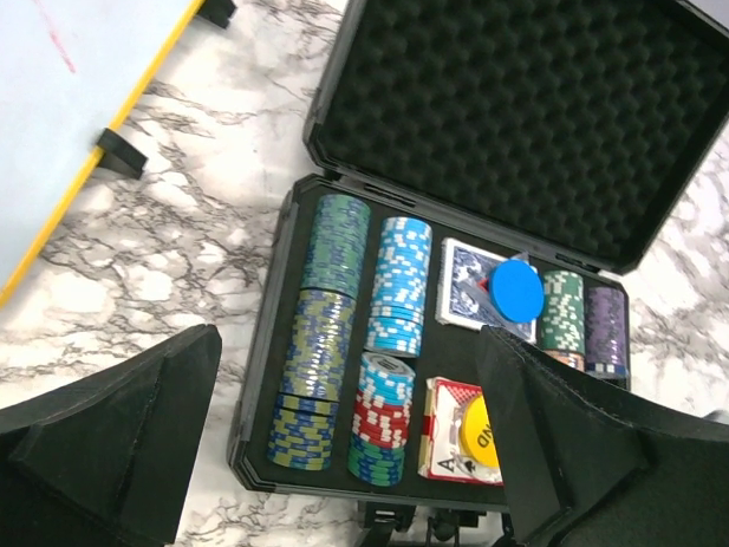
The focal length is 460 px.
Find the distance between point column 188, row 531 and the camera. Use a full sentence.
The range from the camera to point column 188, row 531 is 29.2 cm.
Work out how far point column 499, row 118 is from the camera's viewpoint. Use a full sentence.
Relative to the camera, point column 499, row 118 sits at a depth of 36.9 cm.
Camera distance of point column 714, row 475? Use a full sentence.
The range from the camera to point column 714, row 475 is 4.9 cm.
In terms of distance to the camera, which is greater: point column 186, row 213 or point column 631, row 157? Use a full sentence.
Of point column 186, row 213 and point column 631, row 157, the one sitting further away is point column 631, row 157.
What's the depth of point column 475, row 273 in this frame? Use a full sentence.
Relative to the camera, point column 475, row 273 sits at a depth of 35.6 cm.
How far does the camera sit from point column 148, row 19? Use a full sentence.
The camera is separated from point column 148, row 19 by 31.0 cm.
